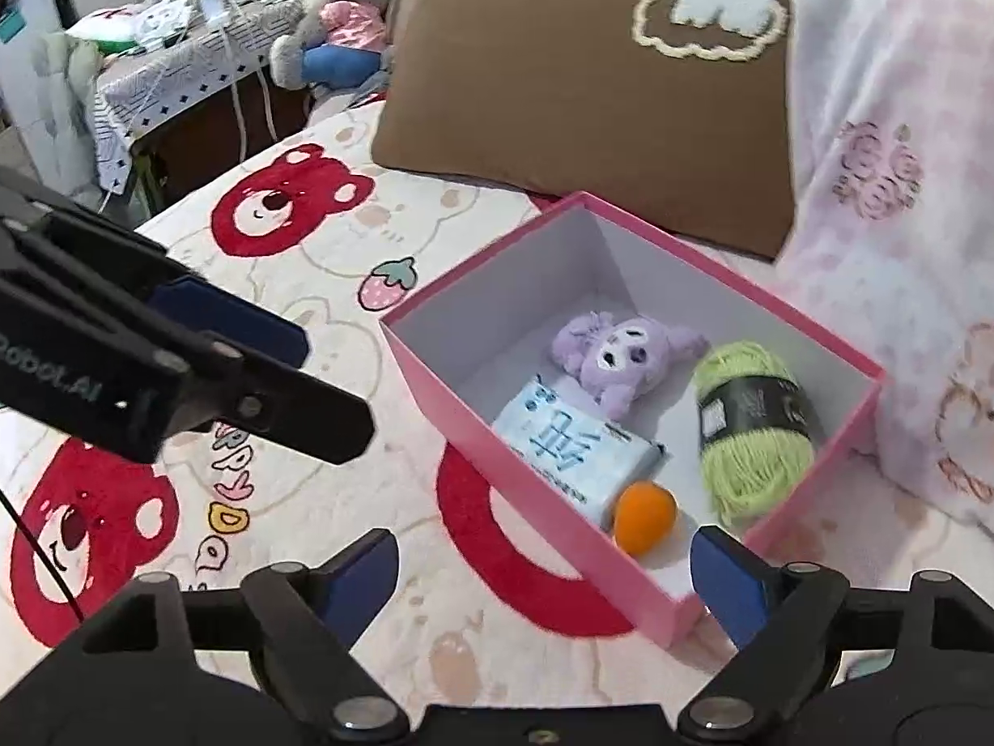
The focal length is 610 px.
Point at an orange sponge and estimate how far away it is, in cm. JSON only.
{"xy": [644, 508], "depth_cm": 38.8}
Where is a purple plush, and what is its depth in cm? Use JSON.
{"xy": [618, 362], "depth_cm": 45.9}
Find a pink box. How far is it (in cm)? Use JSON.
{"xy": [469, 340], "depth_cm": 49.5}
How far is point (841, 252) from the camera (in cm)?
39.6
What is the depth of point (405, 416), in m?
0.503
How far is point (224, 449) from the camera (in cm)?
49.6
